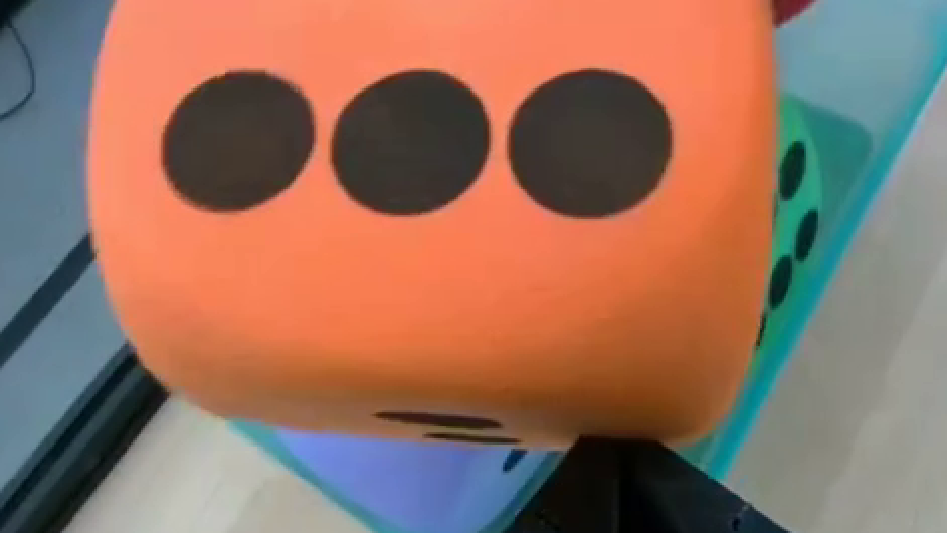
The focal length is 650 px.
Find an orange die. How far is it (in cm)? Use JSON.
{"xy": [433, 155], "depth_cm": 7.9}
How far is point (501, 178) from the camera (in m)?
0.079
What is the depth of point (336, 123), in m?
0.079
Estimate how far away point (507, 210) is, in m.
0.078
